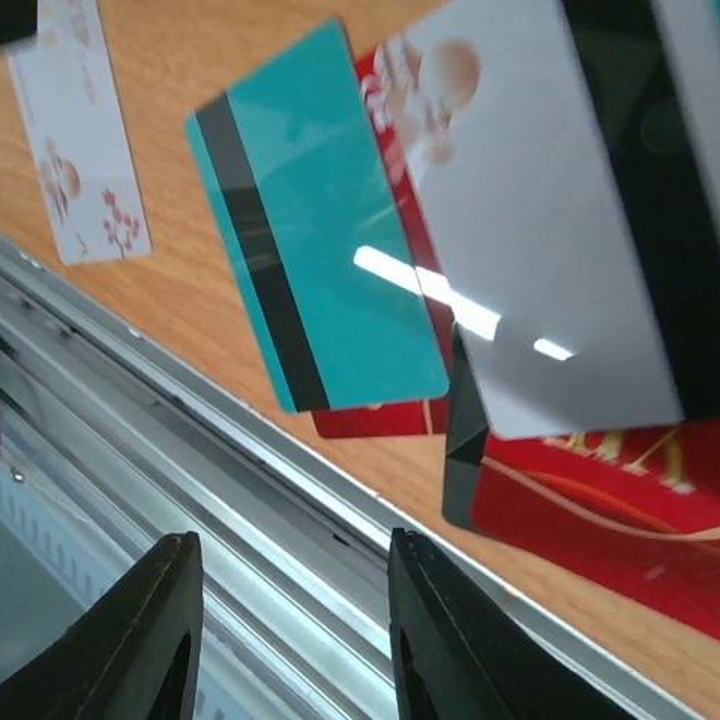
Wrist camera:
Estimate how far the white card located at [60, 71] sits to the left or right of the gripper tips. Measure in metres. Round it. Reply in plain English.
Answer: To be in line with the white card located at [60, 71], the fingertips should slide 0.07 m to the left.
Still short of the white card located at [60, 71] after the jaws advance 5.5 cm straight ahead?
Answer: yes
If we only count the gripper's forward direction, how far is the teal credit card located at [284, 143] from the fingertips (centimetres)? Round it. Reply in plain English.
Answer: The fingertips would draw level with the teal credit card located at [284, 143] after a forward move of 8 cm.
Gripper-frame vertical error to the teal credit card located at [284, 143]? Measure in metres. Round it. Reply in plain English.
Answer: The up/down offset of the teal credit card located at [284, 143] from the tool axis, in the end effector's frame, is 0.06 m up.
